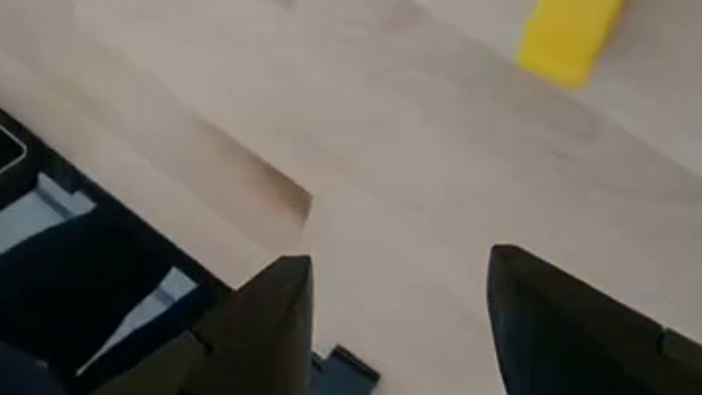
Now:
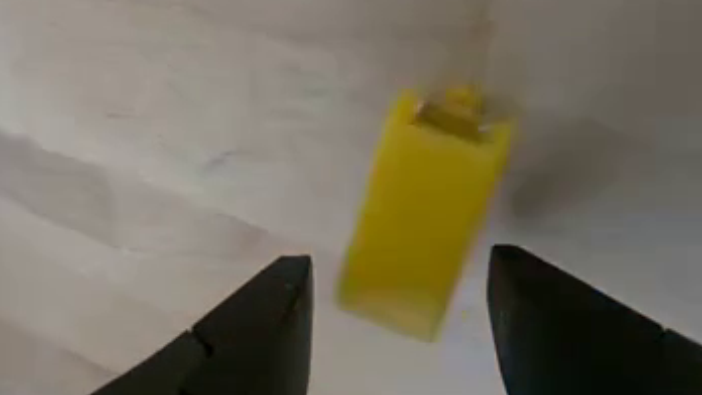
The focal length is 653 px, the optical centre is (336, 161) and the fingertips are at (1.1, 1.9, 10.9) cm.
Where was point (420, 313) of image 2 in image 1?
[573, 66]
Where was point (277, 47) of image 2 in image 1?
out of view
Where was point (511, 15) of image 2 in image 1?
out of view
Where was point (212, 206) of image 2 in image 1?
out of view
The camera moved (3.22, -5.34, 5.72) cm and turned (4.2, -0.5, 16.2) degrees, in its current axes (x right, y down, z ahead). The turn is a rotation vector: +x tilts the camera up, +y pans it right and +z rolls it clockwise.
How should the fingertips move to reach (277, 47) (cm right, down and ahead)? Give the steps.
In image 1: out of view, so can't triangulate
Estimated depth ≈ 11.2 cm
Right of the camera = (x - centre x) * depth / focal length = (277 - 336) * 11.2 / 653 = -1.0 cm
Down from the camera = (y - centre y) * depth / focal length = (47 - 161) * 11.2 / 653 = -2.0 cm
From the fingertips = (right, down, depth) - fingertips = (-1.0, -2.0, 11.2) - (1.1, 1.9, 10.9) = (-2.1, -3.9, 0.3) cm
If I closed now, would that point be between the fingertips? no
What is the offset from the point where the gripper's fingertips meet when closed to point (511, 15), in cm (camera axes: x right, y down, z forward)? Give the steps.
In image 1: out of view, so can't triangulate
Estimated depth ≈ 9.1 cm
Right of the camera = (x - centre x) * depth / focal length = (511 - 336) * 9.1 / 653 = 2.4 cm
Down from the camera = (y - centre y) * depth / focal length = (15 - 161) * 9.1 / 653 = -2.0 cm
From the fingertips = (right, down, depth) - fingertips = (2.4, -2.0, 9.1) - (1.1, 1.9, 10.9) = (1.3, -3.9, -1.8) cm
If I closed now, would that point be between the fingertips? no
